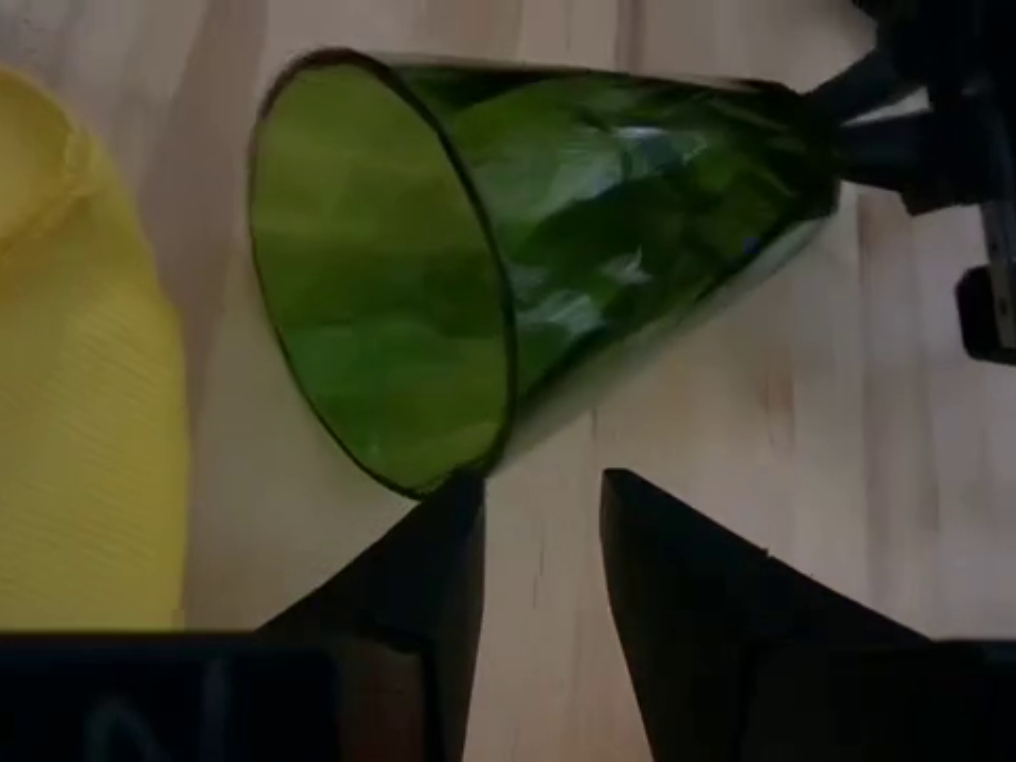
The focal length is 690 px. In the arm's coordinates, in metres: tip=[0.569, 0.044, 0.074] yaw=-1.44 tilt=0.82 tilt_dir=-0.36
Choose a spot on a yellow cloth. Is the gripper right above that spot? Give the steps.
Yellow cloth: pixel (3, 422)
Going straight down, the gripper lands at: (395, 558)
Error right in the picture ≈ -0.083 m
Error up in the picture ≈ 0.014 m
Picture right, in the arm's axes = (cos(yaw), sin(yaw)) = (cos(-1.44), sin(-1.44)) = (0.130, -0.991)
Picture up, in the arm's axes = (-sin(yaw), cos(yaw)) = (0.991, 0.130)
Move = error right × picture right + error up × picture up = -0.083 × (0.130, -0.991) + 0.014 × (0.991, 0.130) = (0.003, 0.084) m
New position = tip + move = (0.569, 0.044) + (0.003, 0.084) = (0.572, 0.128) m
Length of the move = √(0.003² + 0.084²) = 0.084 m
Lined up (within 0.02 m)? 0.084 ≥ 0.02, so no
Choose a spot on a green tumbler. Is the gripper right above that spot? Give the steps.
Green tumbler: pixel (511, 214)
Going straight down, the gripper lands at: (395, 558)
Error right in the picture ≈ -0.012 m (measured parallel to the ground, though from here the point appears right of the landing spot)
Error up in the picture ≈ 0.046 m
Picture right, in the arm's axes = (cos(yaw), sin(yaw)) = (cos(-1.44), sin(-1.44)) = (0.130, -0.991)
Picture up, in the arm's axes = (-sin(yaw), cos(yaw)) = (0.991, 0.130)
Move = error right × picture right + error up × picture up = -0.012 × (0.130, -0.991) + 0.046 × (0.991, 0.130) = (0.044, 0.018) m
New position = tip + move = (0.569, 0.044) + (0.044, 0.018) = (0.613, 0.062) m
Length of the move = √(0.044² + 0.018²) = 0.048 m
Lined up (within 0.02 m)? 0.048 ≥ 0.02, so no
